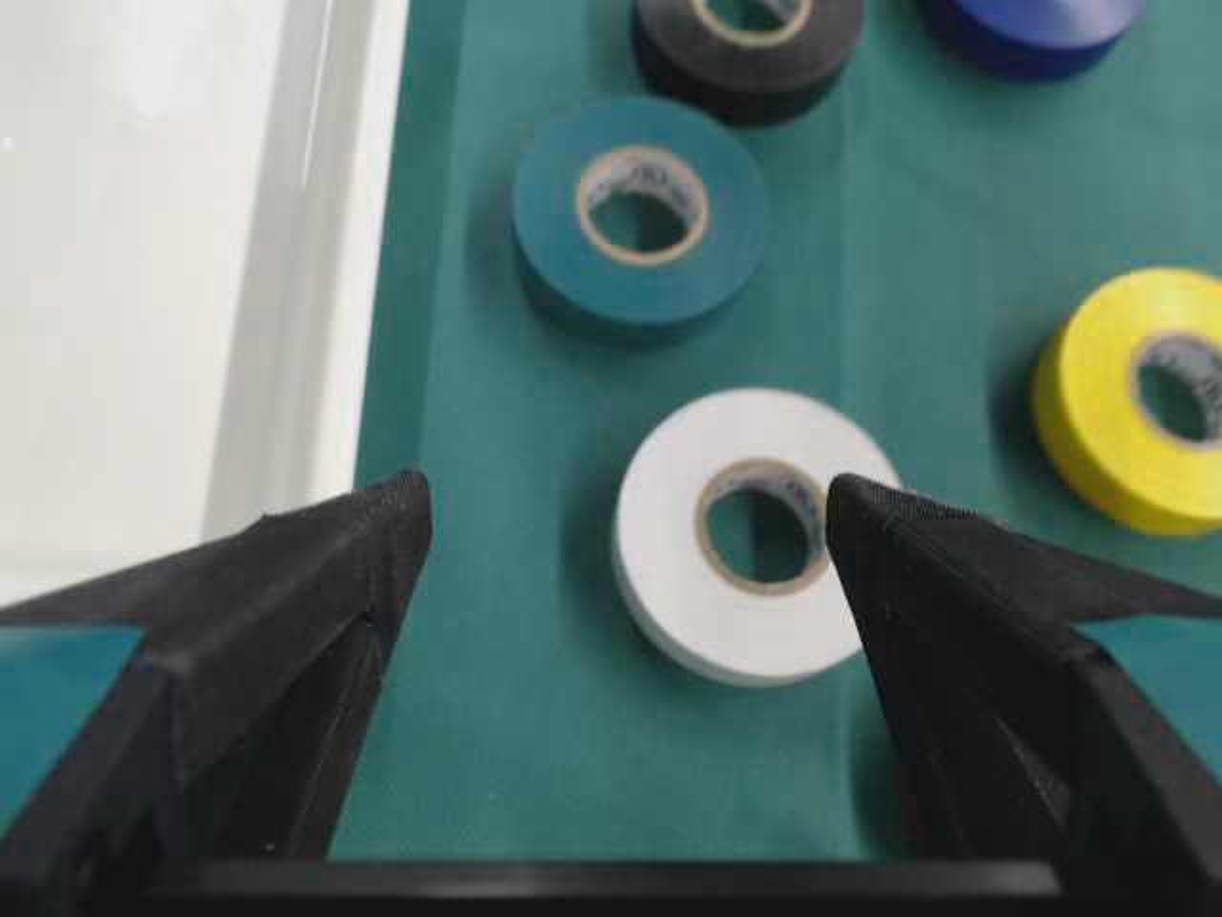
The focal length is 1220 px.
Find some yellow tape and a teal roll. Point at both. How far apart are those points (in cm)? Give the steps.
Yellow tape: at (1152, 478), depth ≈ 32.4 cm
Teal roll: at (631, 144), depth ≈ 34.6 cm
Gap in the image plane ≈ 16.8 cm
Depth gap = 34.6 - 32.4 = 2.2 cm
Straight-line distance = √(gap in the image plane² + depth gap²) = √(16.8² + 2.2²) = 16.9 cm
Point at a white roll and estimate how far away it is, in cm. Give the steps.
Location: (739, 631)
Edges: (713, 677), (781, 393)
Size in pixels = √((781 - 713)² + (677 - 393)²) = 292 px
Actual size ≈ 7.6 cm
Distance = focal length × actual size / size in pixels = 1220 × 7.6 / 292 = 31.8 cm
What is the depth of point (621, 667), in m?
0.308
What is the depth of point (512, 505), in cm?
31.9
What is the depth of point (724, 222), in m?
0.341
